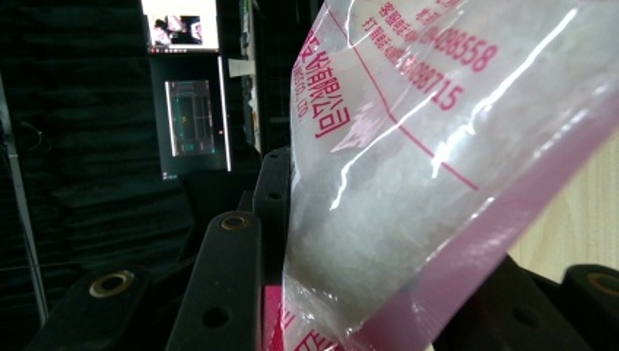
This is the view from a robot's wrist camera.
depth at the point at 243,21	1.39 m
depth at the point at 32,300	2.04 m
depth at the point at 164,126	1.67 m
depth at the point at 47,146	1.91 m
